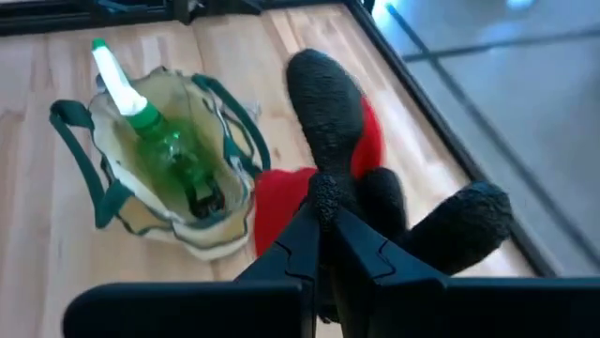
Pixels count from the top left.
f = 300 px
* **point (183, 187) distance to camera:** 0.388 m
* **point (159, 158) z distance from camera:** 0.357 m
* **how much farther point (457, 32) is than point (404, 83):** 1.606 m
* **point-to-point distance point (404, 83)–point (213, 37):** 0.381 m
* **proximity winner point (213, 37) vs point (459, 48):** Point (213, 37)
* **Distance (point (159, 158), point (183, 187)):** 0.050 m
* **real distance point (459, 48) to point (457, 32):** 0.178 m
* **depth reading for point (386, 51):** 0.608 m
